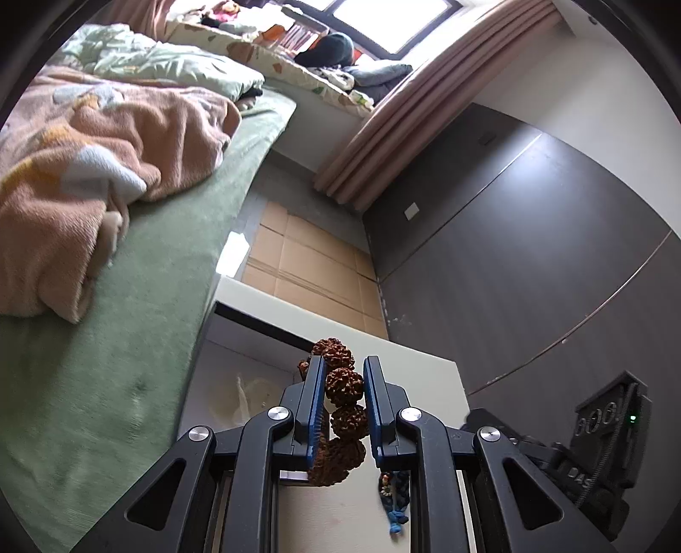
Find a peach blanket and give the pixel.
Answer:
(106, 148)

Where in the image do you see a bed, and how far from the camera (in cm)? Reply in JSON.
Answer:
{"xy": [127, 297], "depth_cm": 17.7}

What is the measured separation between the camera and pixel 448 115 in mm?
1220

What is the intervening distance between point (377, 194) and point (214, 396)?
67.52 inches

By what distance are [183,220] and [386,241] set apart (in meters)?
1.318

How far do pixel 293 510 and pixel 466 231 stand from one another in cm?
112.1

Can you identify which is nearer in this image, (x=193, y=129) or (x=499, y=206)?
(x=193, y=129)

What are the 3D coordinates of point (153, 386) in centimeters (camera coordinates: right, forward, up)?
(-14.9, 15.8, -7.1)

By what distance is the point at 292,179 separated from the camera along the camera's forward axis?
1.567 m

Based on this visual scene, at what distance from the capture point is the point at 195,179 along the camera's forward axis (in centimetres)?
30.7

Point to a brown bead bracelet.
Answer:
(342, 386)

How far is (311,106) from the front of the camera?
126.7 centimetres

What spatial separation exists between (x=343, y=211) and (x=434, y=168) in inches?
26.78

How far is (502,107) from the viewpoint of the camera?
3.243 ft

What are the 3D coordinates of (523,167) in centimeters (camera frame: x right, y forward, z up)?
(77.1, 82.3, 54.6)

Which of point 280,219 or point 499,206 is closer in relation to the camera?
point 499,206

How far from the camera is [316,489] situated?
0.614ft

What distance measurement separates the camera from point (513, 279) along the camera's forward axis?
76.2 cm

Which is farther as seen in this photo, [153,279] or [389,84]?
[389,84]

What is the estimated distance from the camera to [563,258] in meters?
0.612
